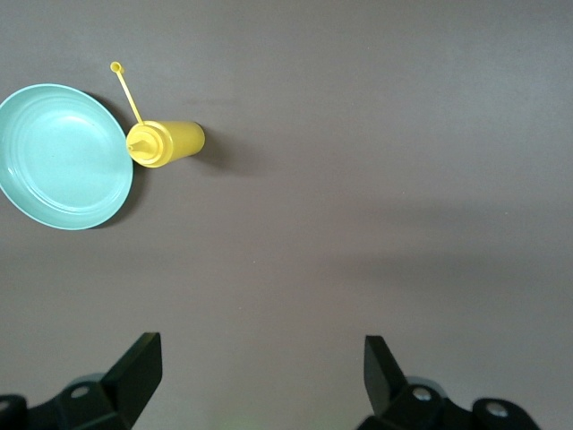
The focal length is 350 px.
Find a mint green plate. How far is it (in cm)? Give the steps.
Pixel: (66, 165)
Opposite edges: (66, 87), (66, 228)
Size in pixels = 228 − 87 = 141 px
True size ≈ 19.6 cm
Distance = focal length × true size ÷ size in pixels = 350 × 19.6 ÷ 141 = 48.7 cm
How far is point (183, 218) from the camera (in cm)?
51.5
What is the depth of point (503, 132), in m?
0.474
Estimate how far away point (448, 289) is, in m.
0.534
